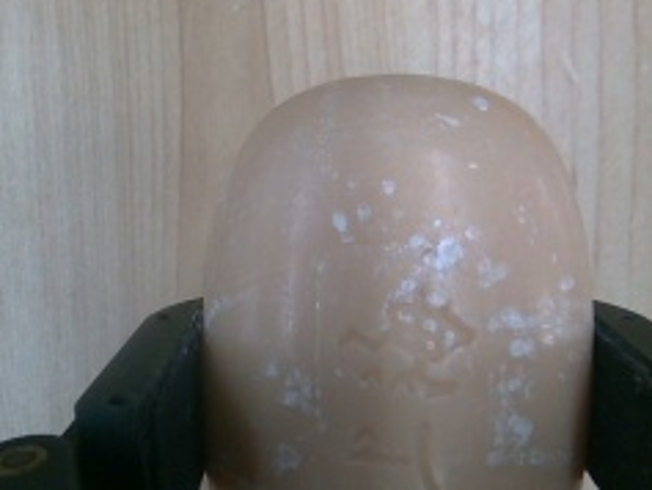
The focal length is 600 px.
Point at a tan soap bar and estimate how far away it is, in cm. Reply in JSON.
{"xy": [397, 356], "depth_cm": 6.7}
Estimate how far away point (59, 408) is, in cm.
14.3
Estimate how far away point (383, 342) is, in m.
0.067
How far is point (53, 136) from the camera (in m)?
0.140
